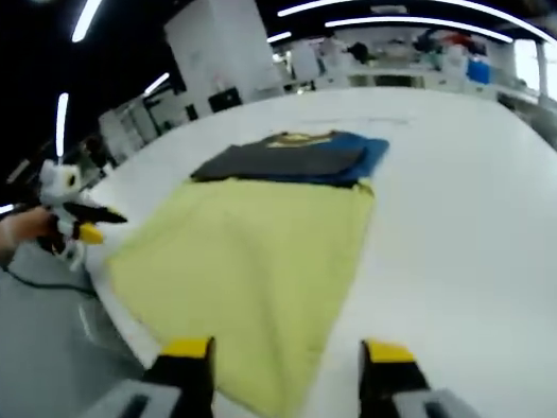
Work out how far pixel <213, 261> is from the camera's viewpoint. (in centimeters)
21.4
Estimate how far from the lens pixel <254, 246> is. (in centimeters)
21.2
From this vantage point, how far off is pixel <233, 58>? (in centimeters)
236.0
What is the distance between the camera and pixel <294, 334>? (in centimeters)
12.9
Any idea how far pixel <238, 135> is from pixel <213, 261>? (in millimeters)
508
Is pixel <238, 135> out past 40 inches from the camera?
no
